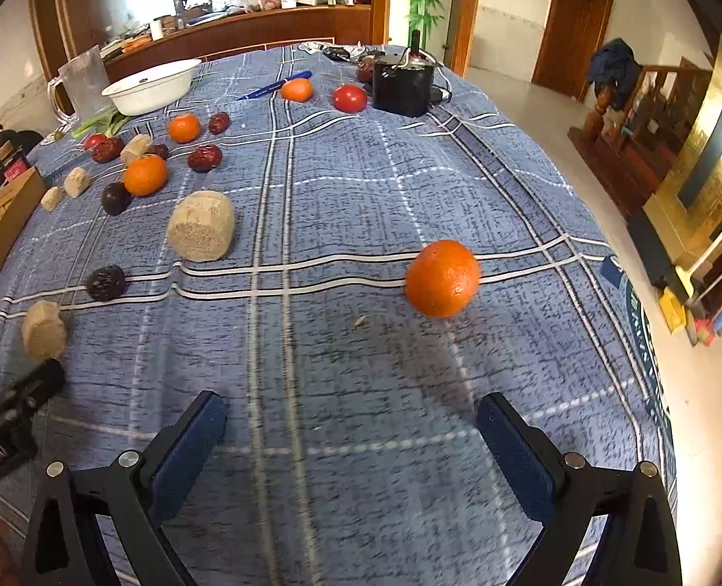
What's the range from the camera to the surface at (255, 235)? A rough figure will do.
16 cm
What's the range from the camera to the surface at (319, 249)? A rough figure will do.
15 cm
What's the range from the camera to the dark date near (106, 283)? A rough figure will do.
13 cm
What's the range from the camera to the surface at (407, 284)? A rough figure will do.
13 cm
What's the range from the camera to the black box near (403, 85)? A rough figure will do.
23 cm
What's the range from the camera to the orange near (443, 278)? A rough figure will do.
11 cm
